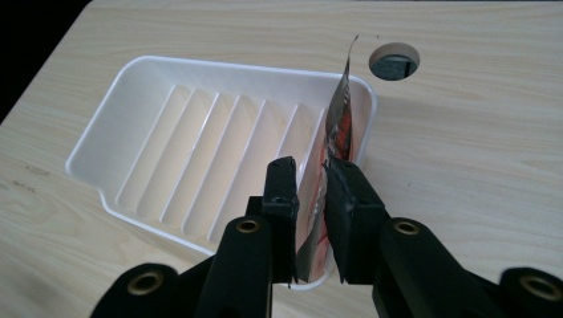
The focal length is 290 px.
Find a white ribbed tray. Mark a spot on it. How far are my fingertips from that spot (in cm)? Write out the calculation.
Where the fingertips would meet: at (303, 175), depth ≈ 11.2 cm
White ribbed tray: at (198, 119), depth ≈ 26.6 cm
Forward = object depth − fingertip depth = 26.6 − 11.2 = 15.4 cm
Right of the fingertips ≈ -8.5 cm
Down from the fingertips ≈ -4.2 cm
Straight-line distance = √(forward² + right² + down²) = √(15.4² + (-8.5)² + (-4.2)²) = 18.1 cm
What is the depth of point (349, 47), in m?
0.319
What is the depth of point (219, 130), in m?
0.257
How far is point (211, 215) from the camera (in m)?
0.230
